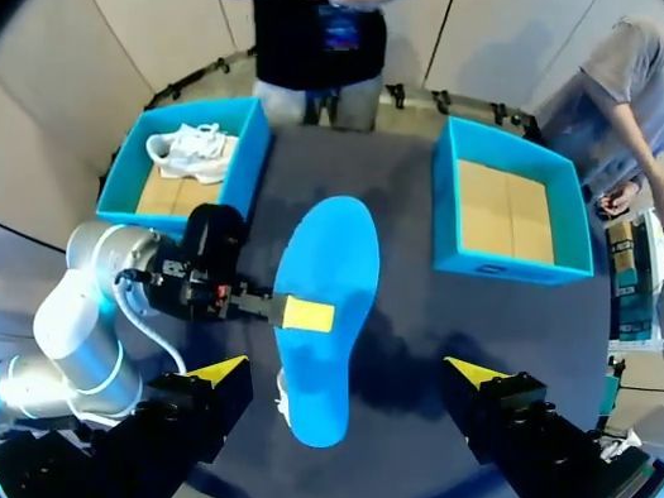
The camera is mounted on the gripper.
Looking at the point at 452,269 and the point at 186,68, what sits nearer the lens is the point at 452,269.
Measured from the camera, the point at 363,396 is 46.5 centimetres away.
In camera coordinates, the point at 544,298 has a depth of 49.6 centimetres.
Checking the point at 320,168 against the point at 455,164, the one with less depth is the point at 455,164.
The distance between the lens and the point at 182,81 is 177.6 centimetres.
